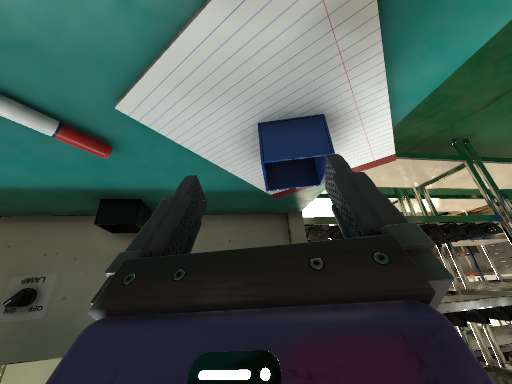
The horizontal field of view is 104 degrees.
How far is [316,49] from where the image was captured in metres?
0.149

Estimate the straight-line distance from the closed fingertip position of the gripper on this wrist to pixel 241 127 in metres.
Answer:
0.092

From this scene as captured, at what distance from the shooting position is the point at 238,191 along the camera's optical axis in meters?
0.387

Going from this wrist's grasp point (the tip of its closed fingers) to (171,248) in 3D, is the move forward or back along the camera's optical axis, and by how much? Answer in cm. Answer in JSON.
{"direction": "back", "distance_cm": 4.8}

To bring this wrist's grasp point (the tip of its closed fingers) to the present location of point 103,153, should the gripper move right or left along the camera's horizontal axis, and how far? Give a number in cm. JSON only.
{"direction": "left", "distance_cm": 18.0}

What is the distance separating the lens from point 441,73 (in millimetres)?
183

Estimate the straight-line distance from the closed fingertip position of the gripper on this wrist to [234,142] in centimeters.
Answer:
10.5

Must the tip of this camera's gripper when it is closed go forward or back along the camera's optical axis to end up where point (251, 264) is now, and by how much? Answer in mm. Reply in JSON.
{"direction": "back", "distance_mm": 91}

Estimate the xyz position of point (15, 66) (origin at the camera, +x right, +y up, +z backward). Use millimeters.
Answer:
(-185, 96, -154)

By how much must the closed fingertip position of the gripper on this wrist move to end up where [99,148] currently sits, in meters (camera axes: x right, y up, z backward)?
(-0.181, 0.041, -0.072)

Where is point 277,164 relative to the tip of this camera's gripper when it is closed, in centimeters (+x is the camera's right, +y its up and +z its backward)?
(2.4, 2.9, -11.3)

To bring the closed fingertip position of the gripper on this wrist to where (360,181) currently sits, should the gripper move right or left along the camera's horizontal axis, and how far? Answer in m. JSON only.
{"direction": "right", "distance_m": 0.051}

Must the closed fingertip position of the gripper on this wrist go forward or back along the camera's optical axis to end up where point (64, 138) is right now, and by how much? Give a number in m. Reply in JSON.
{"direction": "forward", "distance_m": 0.050}

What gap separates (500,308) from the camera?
1068 mm

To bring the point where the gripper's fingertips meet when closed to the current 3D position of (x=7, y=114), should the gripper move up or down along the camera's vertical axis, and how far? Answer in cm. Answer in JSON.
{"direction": "up", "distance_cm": 5.9}

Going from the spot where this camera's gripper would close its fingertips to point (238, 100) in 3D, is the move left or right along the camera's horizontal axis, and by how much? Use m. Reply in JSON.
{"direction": "left", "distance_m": 0.021}

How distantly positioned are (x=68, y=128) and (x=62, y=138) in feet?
0.038

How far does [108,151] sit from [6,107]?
0.258 ft

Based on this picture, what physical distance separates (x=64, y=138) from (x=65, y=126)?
1.2 centimetres

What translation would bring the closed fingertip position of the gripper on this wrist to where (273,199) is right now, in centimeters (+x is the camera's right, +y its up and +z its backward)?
(3.4, -2.4, -28.2)
